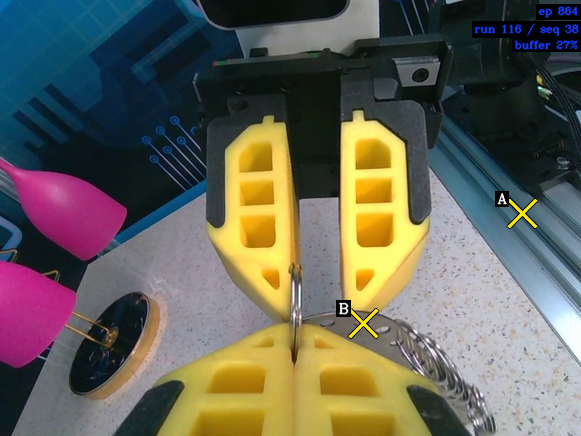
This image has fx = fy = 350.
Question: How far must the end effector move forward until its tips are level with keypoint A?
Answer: 0.224 m.

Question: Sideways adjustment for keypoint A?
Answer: 0.207 m right.

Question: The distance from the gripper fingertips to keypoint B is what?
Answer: 0.019 m.

